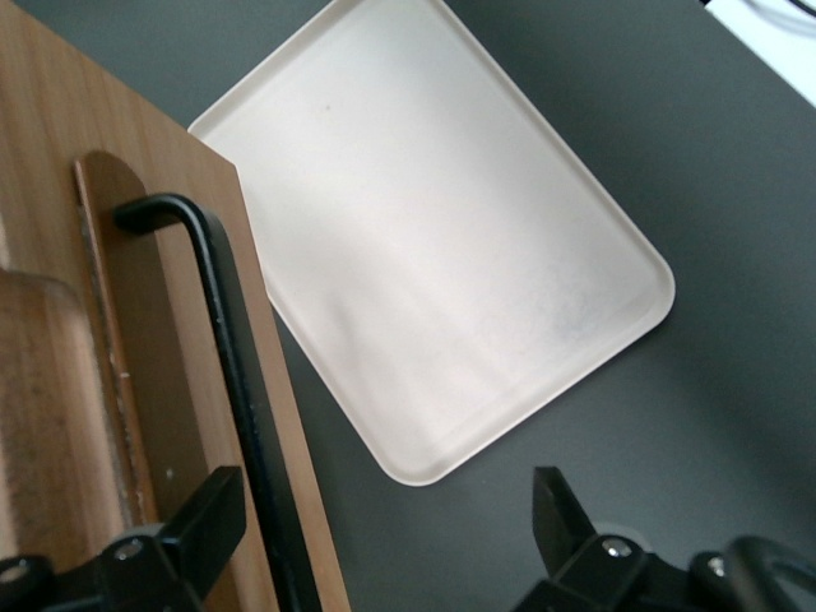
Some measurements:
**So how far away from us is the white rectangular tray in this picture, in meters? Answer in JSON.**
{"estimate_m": 0.406}

